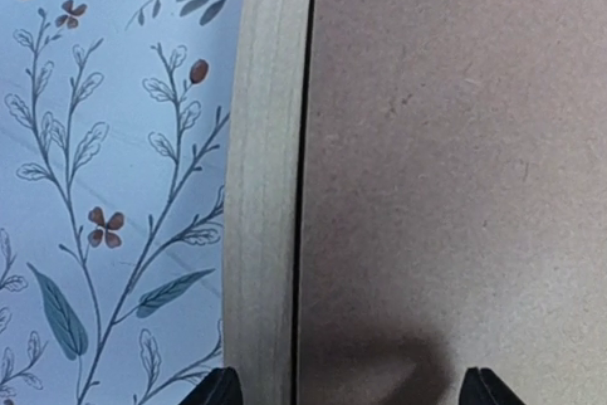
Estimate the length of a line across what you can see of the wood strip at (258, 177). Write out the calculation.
Actual size ~ 1.8 cm
Opposite edges: (228, 176), (297, 179)
Apparent size = sqrt((297 - 228)**2 + (179 - 176)**2) = 69 px
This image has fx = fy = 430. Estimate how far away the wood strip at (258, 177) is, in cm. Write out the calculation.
Depth = focal length * actual size / apparent size = 430 * 1.8 / 69 = 11.2 cm
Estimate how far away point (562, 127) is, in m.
0.127
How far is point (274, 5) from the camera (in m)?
0.114
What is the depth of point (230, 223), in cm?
10.7
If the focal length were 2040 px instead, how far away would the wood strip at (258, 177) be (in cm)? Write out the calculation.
Depth = focal length * actual size / apparent size = 2040 * 1.8 / 69 = 53.2 cm
